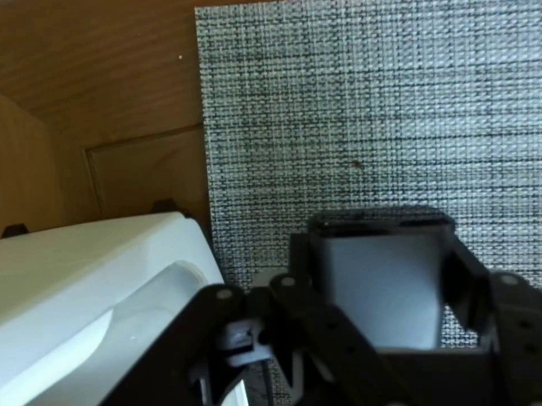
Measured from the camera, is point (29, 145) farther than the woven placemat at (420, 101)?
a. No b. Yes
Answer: b.
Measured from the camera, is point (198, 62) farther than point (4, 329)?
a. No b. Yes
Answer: b.
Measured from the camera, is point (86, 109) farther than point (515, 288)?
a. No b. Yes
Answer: b.
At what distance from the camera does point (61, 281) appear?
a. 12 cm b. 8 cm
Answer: a.
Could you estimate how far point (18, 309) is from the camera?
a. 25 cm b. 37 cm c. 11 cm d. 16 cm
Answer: c.
